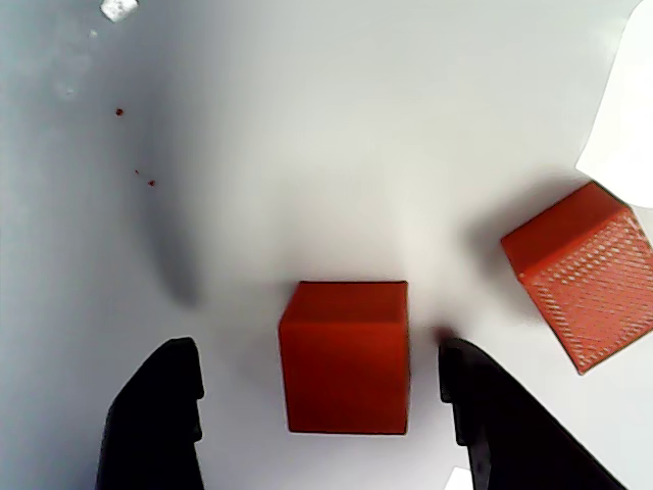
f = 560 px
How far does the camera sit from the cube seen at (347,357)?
about 9.1 centimeters
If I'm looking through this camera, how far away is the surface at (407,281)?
about 10.7 centimeters
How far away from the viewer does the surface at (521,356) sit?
about 11.0 centimeters
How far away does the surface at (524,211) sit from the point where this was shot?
about 10.2 centimeters
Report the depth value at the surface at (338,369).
about 9.1 centimeters
